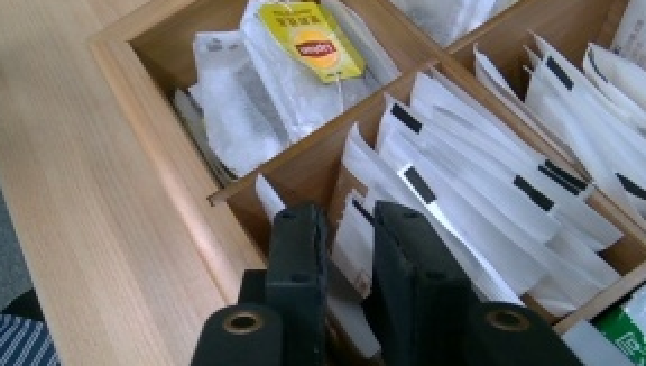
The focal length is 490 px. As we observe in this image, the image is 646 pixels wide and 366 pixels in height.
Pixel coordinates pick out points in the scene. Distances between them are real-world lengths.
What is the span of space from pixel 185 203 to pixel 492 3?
0.327 feet

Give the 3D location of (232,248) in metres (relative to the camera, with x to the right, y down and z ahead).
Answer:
(-0.021, 0.015, 0.114)

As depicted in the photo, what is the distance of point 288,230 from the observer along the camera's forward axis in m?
0.086

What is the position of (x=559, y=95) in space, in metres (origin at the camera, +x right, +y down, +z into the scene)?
(0.058, -0.022, 0.124)

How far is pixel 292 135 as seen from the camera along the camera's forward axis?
13.9 centimetres

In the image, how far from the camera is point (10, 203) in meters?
0.224

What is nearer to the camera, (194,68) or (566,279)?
(566,279)

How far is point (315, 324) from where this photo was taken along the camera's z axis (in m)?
0.071

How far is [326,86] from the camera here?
0.146 meters

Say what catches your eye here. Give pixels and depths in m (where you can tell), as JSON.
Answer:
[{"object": "yellow-tagged tea bag", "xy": [312, 48], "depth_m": 0.153}, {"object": "white sachet", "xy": [353, 232]}]

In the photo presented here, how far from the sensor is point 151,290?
0.631 ft

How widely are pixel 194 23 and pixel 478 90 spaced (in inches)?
3.67

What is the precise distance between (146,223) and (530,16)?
0.533ft

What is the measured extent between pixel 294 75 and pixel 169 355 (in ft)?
0.375

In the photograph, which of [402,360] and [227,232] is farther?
[227,232]

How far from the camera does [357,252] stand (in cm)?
10.2

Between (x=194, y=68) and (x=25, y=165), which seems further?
(x=25, y=165)

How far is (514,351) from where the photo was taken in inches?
2.41
